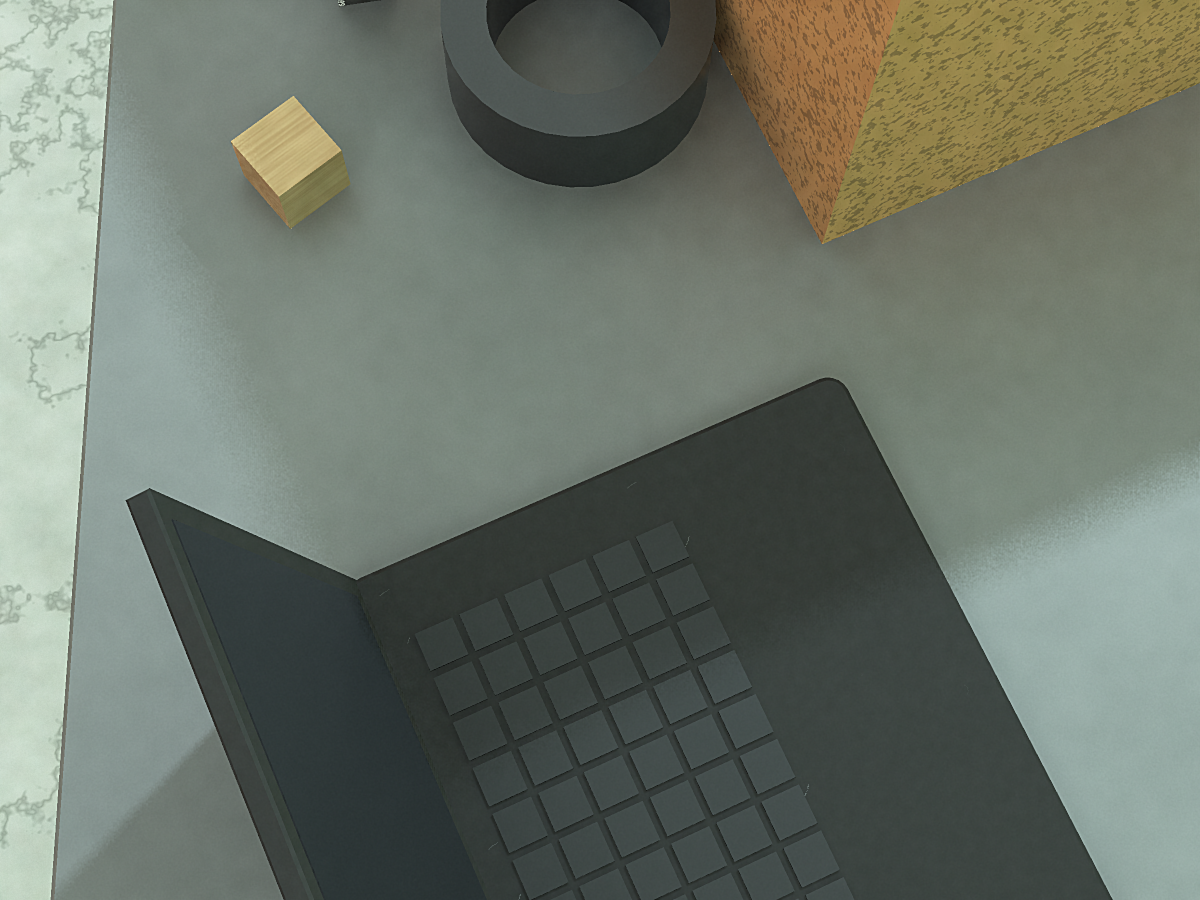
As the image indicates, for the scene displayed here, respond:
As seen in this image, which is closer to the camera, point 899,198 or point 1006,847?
point 1006,847

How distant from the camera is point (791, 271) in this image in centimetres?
78.7

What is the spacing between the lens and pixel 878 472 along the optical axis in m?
0.75

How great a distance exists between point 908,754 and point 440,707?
18.1cm

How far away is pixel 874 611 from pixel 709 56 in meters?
0.24

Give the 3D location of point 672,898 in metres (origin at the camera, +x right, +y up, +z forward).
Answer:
(0.027, -0.168, 0.699)

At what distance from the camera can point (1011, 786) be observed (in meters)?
0.71

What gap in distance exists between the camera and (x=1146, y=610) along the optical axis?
74.6cm

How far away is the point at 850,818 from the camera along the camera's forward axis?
709 millimetres

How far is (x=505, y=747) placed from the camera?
715 millimetres

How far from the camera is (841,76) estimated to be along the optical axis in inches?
26.87

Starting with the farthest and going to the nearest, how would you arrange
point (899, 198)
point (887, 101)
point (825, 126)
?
point (899, 198)
point (825, 126)
point (887, 101)

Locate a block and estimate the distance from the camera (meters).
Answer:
[291,162], 0.763 meters

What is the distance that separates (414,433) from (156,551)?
0.766ft

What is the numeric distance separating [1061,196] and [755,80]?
0.463 ft

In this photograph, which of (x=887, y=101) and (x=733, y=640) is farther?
(x=733, y=640)

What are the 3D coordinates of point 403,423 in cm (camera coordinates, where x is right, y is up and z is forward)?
(-8.1, 1.1, 76.5)

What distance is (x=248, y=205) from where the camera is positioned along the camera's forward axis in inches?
31.18
